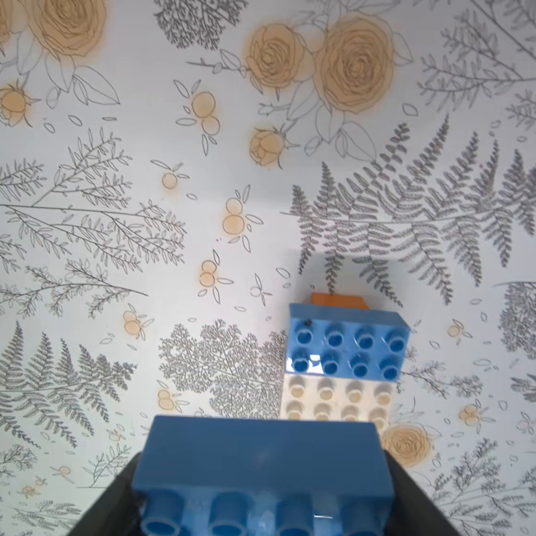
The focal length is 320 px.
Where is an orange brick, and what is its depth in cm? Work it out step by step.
Location: (327, 299)
Endpoints: (311, 298), (365, 303)
Size in the image = sqrt((365 - 311)^2 + (303 - 298)^2) = 54 px
Actual size ≈ 3.3 cm
Distance from the camera = focal length * actual size / size in the image = 320 * 3.3 / 54 = 19.6 cm
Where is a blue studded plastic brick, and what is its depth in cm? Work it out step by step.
Location: (216, 493)
Endpoints: (133, 489), (393, 498)
Size in the image = sqrt((393 - 133)^2 + (498 - 489)^2) = 260 px
Actual size ≈ 6.1 cm
Distance from the camera = focal length * actual size / size in the image = 320 * 6.1 / 260 = 7.5 cm
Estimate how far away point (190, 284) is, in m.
0.202
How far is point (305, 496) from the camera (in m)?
0.075
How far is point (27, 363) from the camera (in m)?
0.224
